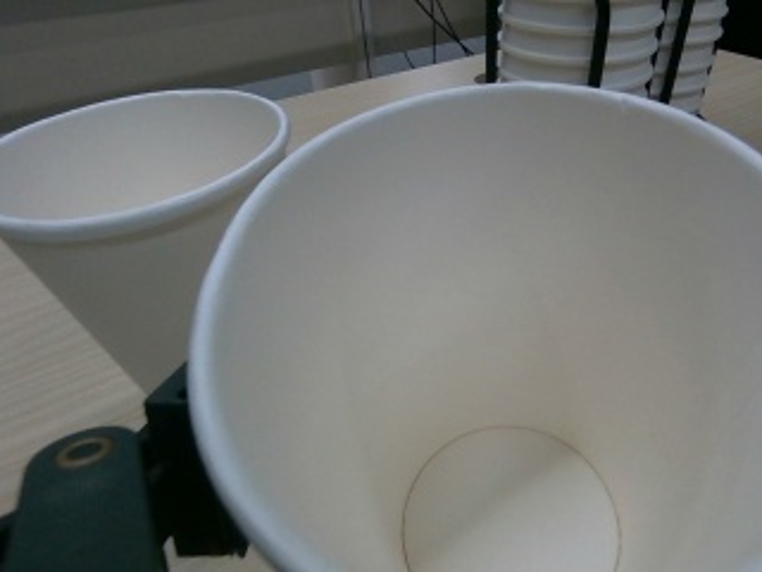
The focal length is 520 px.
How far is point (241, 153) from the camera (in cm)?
18.7
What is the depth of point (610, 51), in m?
0.252
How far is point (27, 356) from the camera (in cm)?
23.8
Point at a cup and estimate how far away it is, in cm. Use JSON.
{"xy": [108, 189], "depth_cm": 18.0}
